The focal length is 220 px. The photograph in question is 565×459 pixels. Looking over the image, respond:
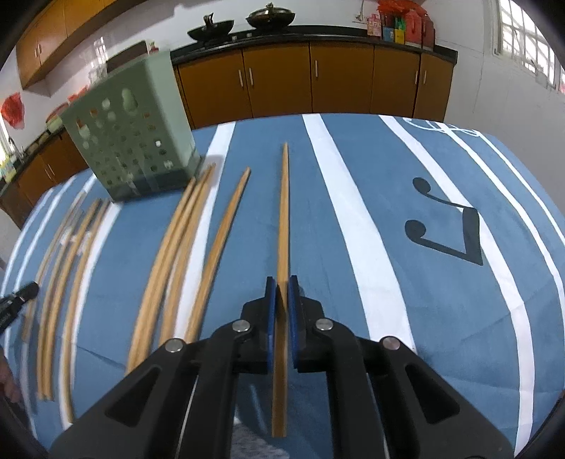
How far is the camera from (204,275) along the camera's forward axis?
14.1 cm

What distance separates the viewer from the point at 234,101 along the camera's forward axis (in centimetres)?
111.1

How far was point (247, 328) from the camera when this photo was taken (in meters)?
0.074

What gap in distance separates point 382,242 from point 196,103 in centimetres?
134.2

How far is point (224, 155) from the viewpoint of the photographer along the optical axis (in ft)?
0.800

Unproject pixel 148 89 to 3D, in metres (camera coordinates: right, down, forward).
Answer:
(-0.108, -0.114, 0.123)

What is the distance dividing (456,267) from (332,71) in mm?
1336

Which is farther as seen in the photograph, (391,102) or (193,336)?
(391,102)

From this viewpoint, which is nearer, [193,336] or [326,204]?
[193,336]

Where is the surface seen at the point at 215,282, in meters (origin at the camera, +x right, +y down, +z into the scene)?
(-0.045, 0.036, 0.140)

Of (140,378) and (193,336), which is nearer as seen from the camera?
(140,378)

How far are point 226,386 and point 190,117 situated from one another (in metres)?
1.434

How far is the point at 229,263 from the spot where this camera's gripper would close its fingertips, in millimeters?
44

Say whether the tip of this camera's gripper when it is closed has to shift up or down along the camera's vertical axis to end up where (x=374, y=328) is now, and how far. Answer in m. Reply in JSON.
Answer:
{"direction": "down", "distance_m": 0.022}

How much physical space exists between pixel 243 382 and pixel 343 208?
5.77 inches

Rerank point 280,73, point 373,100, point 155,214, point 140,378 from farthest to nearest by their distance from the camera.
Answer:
point 373,100
point 280,73
point 155,214
point 140,378

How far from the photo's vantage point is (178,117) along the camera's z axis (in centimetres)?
17.4

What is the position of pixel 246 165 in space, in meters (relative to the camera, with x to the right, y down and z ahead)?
(-0.038, -0.070, 0.225)

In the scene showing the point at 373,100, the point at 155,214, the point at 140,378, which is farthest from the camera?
the point at 373,100

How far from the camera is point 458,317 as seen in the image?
0.102 meters

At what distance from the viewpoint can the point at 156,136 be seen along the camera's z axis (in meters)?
0.162

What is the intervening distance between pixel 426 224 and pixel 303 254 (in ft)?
0.359

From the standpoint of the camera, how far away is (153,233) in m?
0.174

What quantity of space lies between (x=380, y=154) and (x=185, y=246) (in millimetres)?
226

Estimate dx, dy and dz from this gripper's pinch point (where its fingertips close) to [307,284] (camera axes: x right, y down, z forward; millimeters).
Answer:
(15, -2, 5)

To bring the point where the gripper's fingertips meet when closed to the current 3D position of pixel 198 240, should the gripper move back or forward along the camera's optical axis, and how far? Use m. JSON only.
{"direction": "forward", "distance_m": 0.035}

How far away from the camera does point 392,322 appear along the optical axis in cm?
11.1
